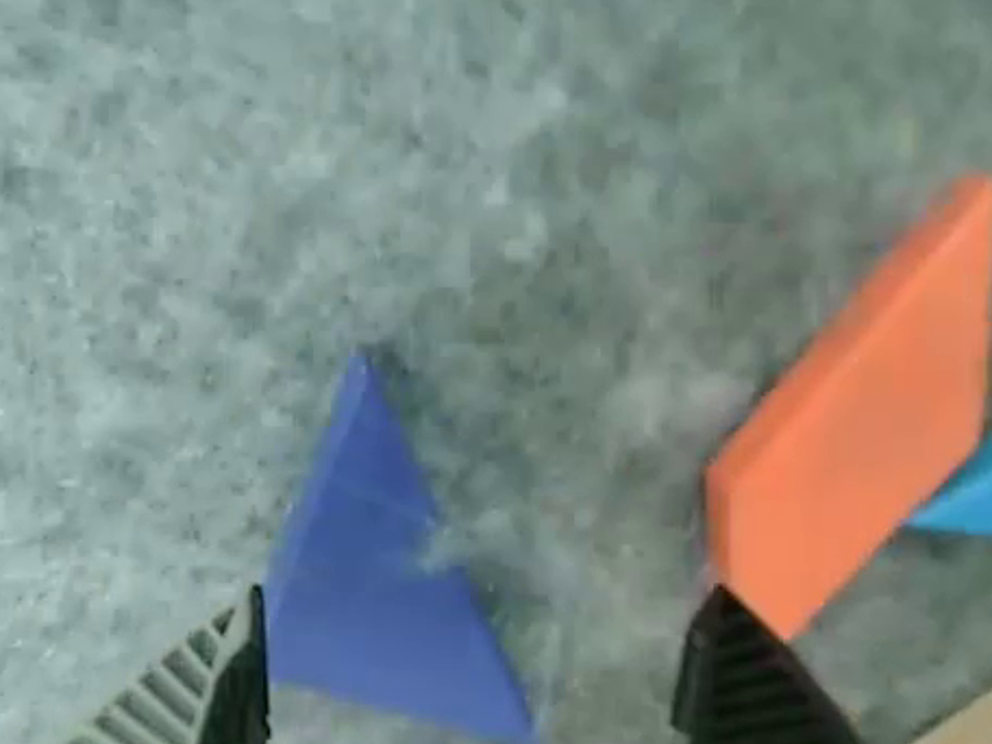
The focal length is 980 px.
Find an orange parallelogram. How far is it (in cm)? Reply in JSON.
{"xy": [864, 407], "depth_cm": 12.9}
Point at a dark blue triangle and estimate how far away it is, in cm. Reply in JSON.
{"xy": [377, 586], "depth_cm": 14.5}
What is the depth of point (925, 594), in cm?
15.0
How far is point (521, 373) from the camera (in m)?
0.133
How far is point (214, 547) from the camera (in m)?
0.143
